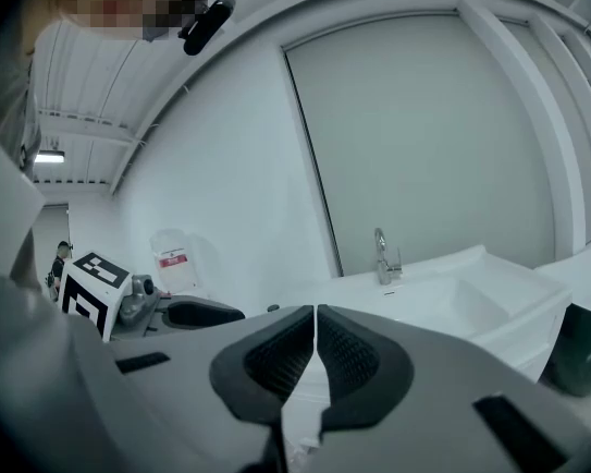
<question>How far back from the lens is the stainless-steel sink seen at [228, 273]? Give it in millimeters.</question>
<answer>Not in the image.</answer>
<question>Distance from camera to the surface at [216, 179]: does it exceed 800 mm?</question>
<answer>Yes.</answer>
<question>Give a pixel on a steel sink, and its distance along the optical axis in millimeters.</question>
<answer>No steel sink visible.</answer>
